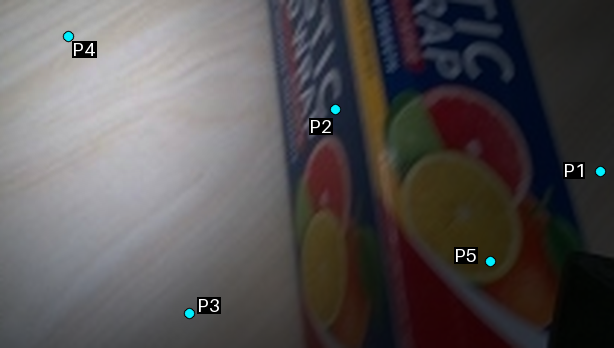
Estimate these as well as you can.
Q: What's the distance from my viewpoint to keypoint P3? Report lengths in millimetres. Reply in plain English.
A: Measured from the camera, keypoint P3 is 171 mm away.
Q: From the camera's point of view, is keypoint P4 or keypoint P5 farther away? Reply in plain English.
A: As for keypoint P5 and keypoint P4, the farther away is keypoint P4.
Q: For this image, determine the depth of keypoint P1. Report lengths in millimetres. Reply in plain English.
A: The estimated depth of keypoint P1 from the camera is 251 mm.
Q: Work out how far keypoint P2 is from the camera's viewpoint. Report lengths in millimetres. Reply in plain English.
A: Keypoint P2 appears at a camera distance of 168 mm.
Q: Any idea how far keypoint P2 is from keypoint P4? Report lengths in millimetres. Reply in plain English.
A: The distance separating keypoint P2 and keypoint P4 is roughly 94 mm.
